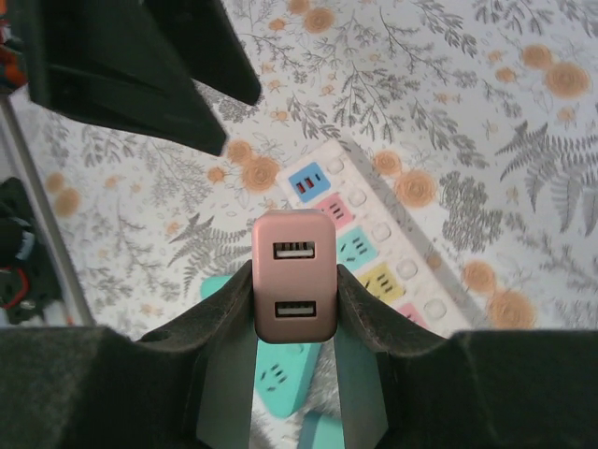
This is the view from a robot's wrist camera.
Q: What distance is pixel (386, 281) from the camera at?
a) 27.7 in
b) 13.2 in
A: b)
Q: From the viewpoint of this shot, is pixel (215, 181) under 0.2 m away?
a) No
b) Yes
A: a)
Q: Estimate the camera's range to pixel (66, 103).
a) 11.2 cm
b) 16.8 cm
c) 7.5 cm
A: b)
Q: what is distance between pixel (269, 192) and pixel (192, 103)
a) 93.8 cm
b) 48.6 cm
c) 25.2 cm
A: c)
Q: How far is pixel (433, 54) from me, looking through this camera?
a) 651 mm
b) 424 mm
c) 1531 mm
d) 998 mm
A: b)
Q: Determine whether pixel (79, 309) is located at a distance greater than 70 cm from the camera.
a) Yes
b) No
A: b)
